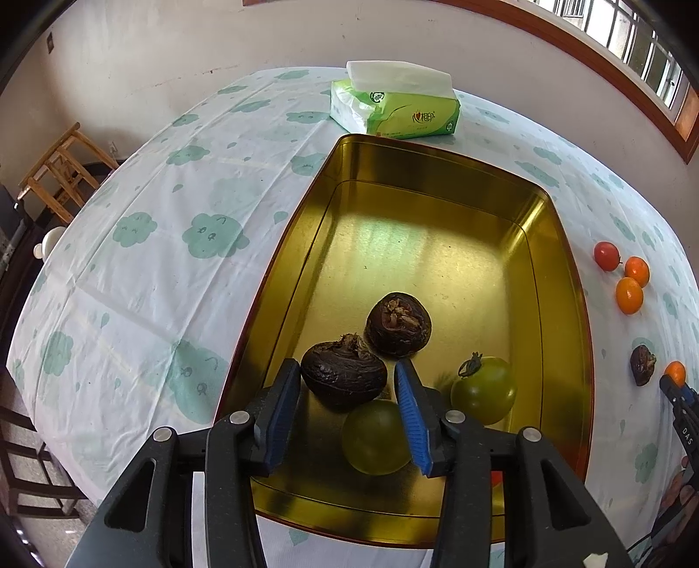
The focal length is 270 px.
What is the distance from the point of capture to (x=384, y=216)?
201 millimetres

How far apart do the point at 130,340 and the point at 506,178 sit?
31.1cm

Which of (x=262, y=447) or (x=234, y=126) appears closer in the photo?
(x=262, y=447)

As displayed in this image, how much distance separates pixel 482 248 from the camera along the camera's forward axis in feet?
0.628

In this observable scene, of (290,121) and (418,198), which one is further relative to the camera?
(290,121)

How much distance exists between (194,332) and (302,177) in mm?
160

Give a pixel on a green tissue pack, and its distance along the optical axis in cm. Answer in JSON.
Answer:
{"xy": [393, 102], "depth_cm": 22.0}

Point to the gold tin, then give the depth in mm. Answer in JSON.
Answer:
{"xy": [563, 261], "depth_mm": 139}

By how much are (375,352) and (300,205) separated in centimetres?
9.2

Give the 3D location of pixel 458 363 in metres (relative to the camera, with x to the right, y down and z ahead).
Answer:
(0.066, 0.040, 0.149)

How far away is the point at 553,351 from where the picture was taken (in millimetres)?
138

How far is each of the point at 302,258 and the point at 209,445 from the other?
0.128 m

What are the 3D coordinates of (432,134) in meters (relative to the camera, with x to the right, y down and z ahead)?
(0.101, -0.195, 0.269)

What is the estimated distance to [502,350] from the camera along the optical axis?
0.503 ft

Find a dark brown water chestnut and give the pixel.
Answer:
(342, 378)

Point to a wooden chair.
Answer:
(61, 171)

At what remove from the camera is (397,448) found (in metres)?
0.100

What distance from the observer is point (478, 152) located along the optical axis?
26.8 centimetres

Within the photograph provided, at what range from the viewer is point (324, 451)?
0.407ft

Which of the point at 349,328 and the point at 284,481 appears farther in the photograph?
the point at 349,328

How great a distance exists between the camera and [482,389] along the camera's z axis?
0.370 feet
